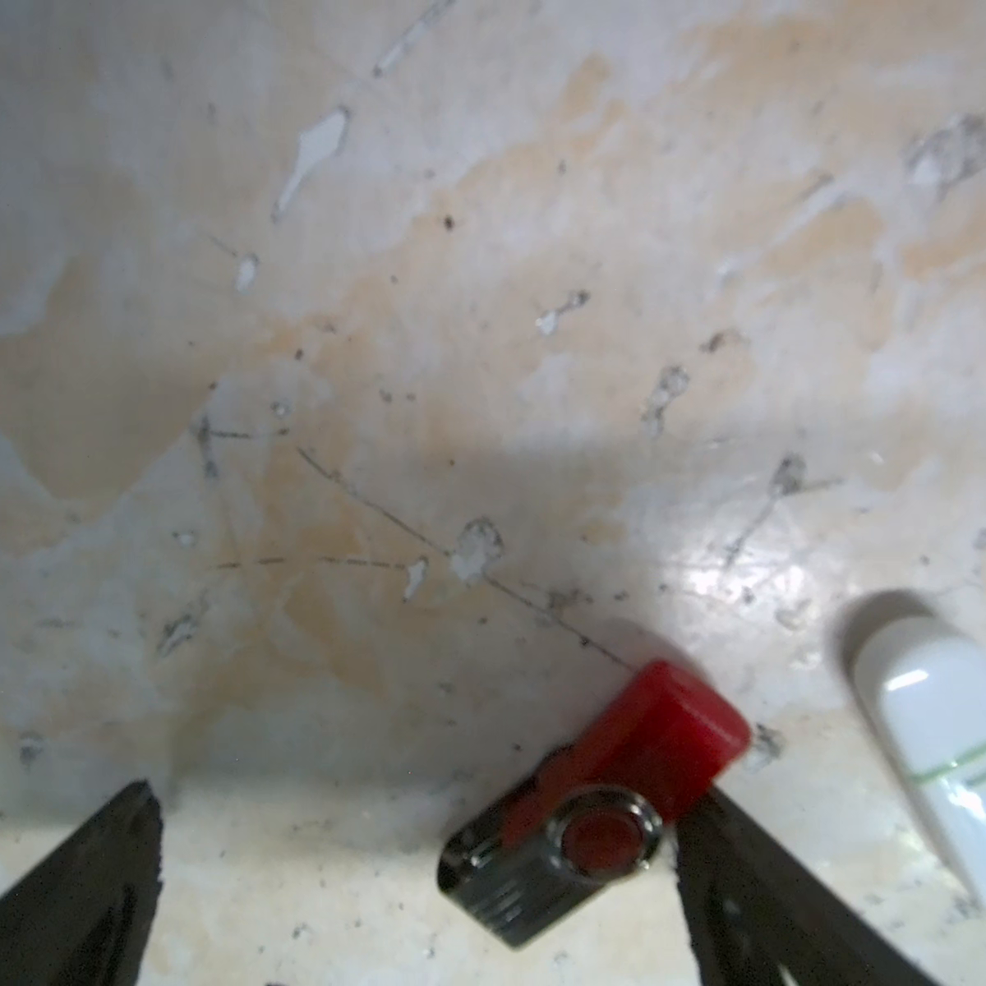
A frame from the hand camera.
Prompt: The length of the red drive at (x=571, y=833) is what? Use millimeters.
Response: 52

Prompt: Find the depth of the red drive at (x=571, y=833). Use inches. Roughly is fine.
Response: 3

